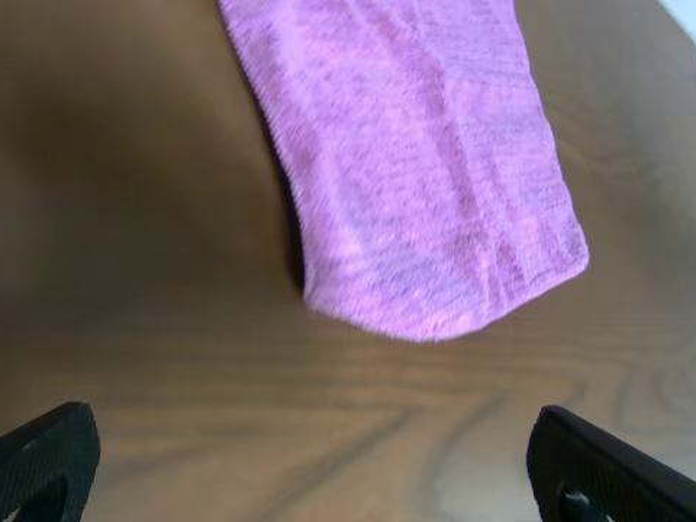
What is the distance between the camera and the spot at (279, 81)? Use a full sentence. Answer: The spot at (279, 81) has a depth from the camera of 8.4 inches.
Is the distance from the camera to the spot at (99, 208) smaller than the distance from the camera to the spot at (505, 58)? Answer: yes
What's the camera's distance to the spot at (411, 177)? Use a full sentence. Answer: The camera sees the spot at (411, 177) at a depth of 10.8 inches.
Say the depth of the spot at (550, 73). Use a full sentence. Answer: From the look of it, the spot at (550, 73) is 17.3 inches from the camera.
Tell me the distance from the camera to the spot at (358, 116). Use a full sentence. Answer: The distance between the lens and the spot at (358, 116) is 10.0 inches.
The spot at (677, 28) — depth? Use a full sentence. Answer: From the viewpoint of this photo, the spot at (677, 28) is 32.7 inches away.
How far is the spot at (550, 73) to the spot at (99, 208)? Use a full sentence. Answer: The vector from the spot at (550, 73) to the spot at (99, 208) has a length of 16.5 inches.
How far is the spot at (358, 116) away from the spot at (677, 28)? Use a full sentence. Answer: A string stretched from the spot at (358, 116) to the spot at (677, 28) would measure 33.7 inches.
